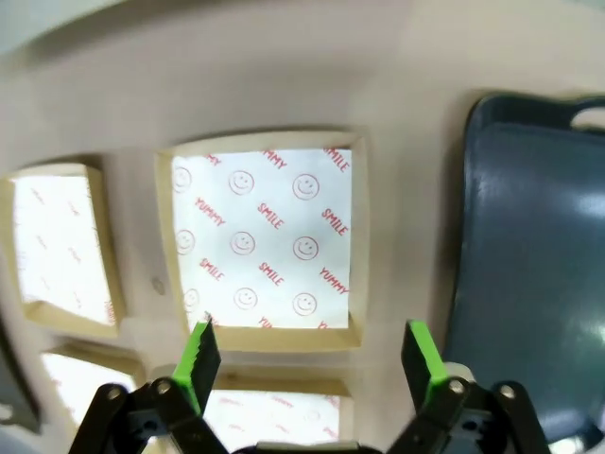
Question: Along the viewing direction, how far away is pixel (529, 305)?
Answer: 0.24 m.

Question: Pixel (266, 18) closer than pixel (100, 329)?
Answer: Yes.

Question: am i right that pixel (447, 205) is further from camera than pixel (373, 359)
Answer: No.

Question: what depth is pixel (108, 345) at
Answer: 0.29 m.

Question: Can you tell how far pixel (547, 42) is from the camera?
Answer: 0.19 m.

Question: What is the true 3D distance from pixel (100, 329) to pixel (547, 42)?
Answer: 0.45 m.

